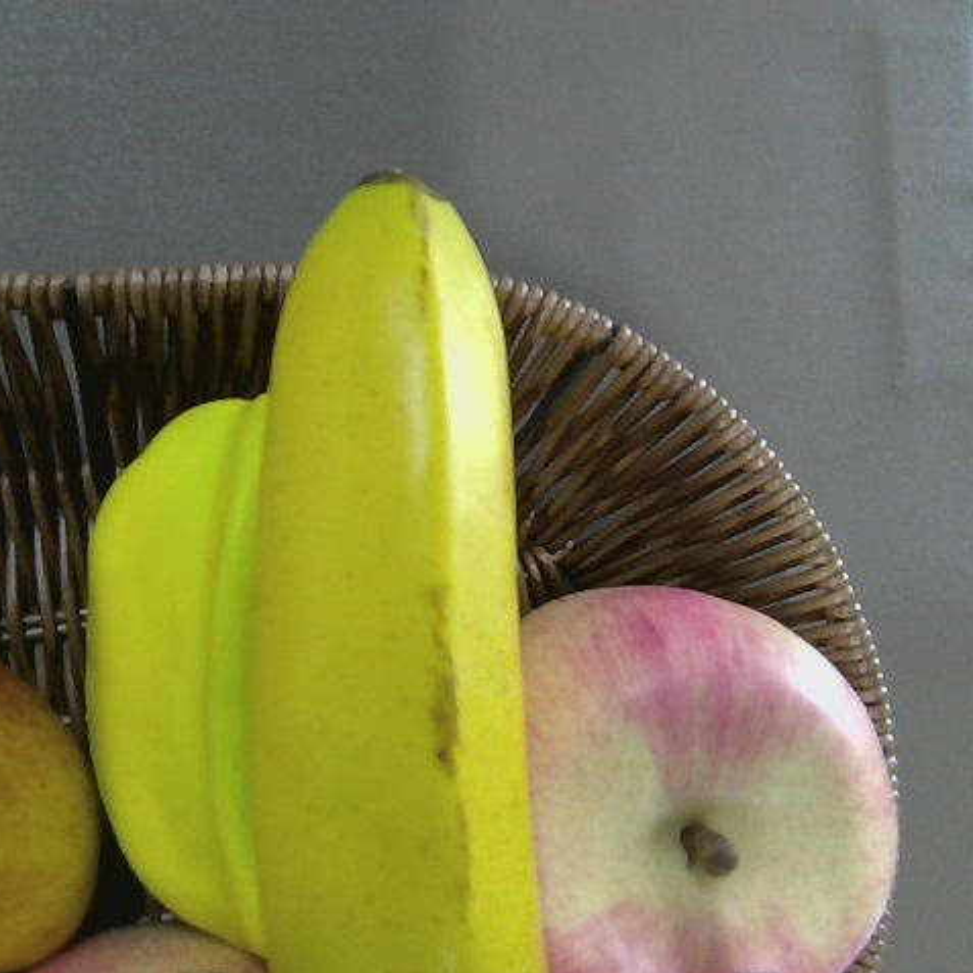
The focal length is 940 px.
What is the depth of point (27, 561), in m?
0.206
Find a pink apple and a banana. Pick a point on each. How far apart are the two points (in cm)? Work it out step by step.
Pink apple: at (714, 816), depth: about 15.9 cm
Banana: at (388, 755), depth: about 12.6 cm
Difference in the image plane: about 5.8 cm
Depth difference = 15.9 - 12.6 = 3.3 cm
Total distance = sqrt(difference in the image plane^2 + depth difference^2) = sqrt(5.8^2 + 3.3^2) = 6.7 cm
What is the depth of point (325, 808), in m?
0.128
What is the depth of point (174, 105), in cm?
22.0
